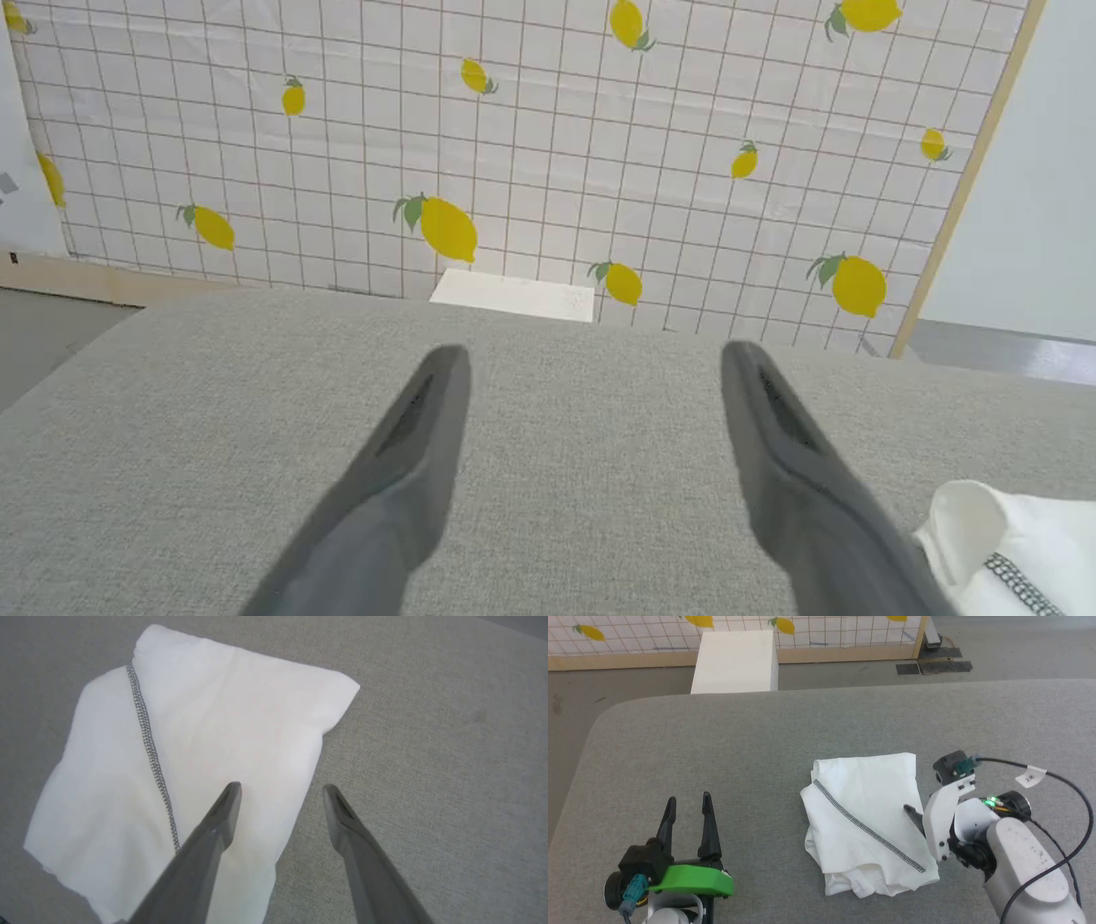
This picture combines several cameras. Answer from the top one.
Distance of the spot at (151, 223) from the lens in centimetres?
99.0cm

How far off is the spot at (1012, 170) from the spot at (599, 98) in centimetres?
70.0cm

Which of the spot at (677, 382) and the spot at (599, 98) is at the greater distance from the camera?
The spot at (599, 98)

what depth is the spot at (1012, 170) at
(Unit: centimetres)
102.3cm

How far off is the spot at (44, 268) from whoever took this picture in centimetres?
104.5cm

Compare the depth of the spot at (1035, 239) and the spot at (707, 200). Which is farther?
The spot at (1035, 239)

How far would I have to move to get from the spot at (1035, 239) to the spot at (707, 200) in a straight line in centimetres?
62.6cm

